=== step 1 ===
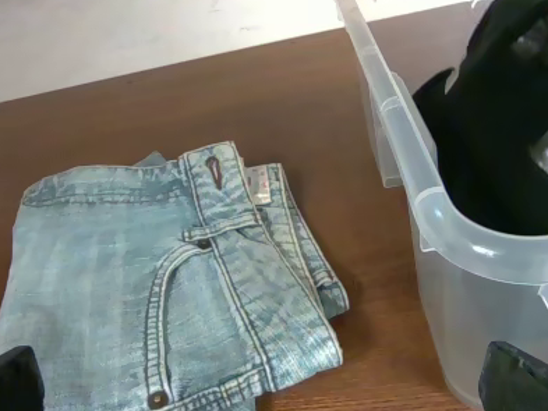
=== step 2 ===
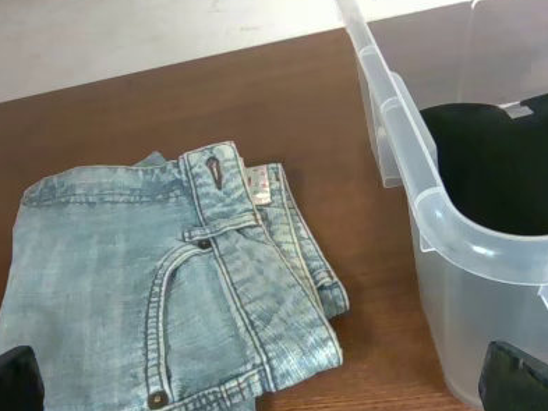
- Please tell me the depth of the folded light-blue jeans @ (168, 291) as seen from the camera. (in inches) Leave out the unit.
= 10.7
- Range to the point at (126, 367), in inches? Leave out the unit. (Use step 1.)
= 9.2
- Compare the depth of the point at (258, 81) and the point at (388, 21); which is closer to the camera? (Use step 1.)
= point at (388, 21)
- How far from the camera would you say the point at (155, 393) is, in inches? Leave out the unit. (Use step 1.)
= 8.4
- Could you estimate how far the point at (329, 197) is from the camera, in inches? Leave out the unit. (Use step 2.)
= 13.8
